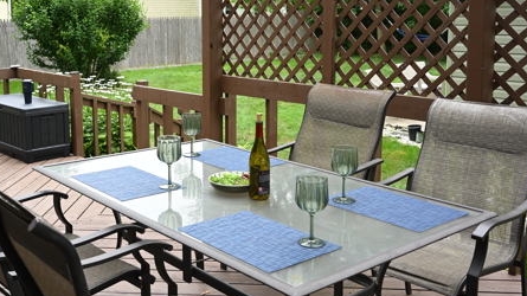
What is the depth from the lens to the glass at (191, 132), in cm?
309.4
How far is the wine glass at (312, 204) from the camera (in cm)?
190.0
